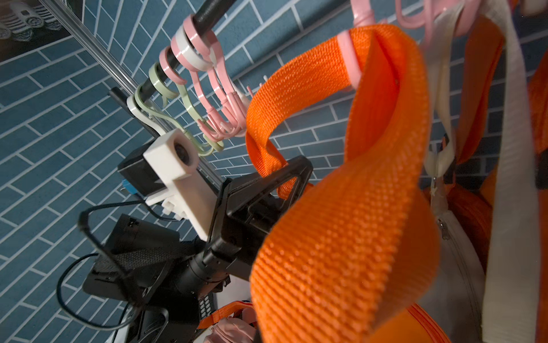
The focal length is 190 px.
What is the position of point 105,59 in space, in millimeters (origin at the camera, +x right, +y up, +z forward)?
(-534, 344, 602)

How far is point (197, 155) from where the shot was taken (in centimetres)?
16.6

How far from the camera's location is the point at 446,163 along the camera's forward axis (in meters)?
0.195

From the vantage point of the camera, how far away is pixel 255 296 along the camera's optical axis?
6.3 centimetres

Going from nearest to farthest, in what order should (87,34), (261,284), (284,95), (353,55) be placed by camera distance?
(261,284)
(353,55)
(284,95)
(87,34)

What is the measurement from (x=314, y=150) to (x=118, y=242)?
41.8 cm

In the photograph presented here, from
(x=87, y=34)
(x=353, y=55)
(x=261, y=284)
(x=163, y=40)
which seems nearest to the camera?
(x=261, y=284)

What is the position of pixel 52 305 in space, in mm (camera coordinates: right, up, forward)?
(-609, -323, 522)

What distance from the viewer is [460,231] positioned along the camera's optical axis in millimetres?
308

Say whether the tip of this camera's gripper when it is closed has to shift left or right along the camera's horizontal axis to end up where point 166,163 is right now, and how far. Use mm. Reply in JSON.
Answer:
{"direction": "left", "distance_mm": 84}

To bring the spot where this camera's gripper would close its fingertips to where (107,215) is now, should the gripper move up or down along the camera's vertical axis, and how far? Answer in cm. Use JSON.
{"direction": "down", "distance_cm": 6.0}

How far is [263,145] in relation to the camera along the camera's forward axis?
0.181m

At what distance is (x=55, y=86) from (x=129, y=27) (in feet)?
0.911

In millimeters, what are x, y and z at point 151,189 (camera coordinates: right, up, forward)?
(-104, -9, 160)

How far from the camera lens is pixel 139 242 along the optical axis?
0.177 metres

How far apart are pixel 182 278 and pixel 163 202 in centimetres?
8.3

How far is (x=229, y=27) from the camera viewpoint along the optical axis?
0.366 m

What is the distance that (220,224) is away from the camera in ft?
0.553

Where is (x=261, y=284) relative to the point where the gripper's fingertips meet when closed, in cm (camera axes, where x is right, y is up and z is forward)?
(-0.5, 1.9, -3.4)

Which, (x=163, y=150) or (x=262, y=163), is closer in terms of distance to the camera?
(x=163, y=150)

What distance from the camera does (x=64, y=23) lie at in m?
0.545

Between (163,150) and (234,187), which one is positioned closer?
(163,150)

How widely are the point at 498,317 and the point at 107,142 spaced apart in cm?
89.0

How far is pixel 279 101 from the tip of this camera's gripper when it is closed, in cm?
12.3

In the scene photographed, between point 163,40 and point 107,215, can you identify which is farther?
point 107,215

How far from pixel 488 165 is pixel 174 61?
504 millimetres

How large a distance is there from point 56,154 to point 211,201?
0.648 meters
